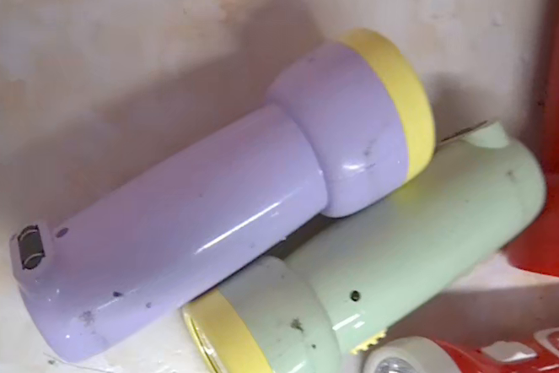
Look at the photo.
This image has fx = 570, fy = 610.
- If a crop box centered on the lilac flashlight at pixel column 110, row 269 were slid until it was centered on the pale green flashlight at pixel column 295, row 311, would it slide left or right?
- Right.
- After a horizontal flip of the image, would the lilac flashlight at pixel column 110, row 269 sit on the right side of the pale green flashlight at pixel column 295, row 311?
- Yes.
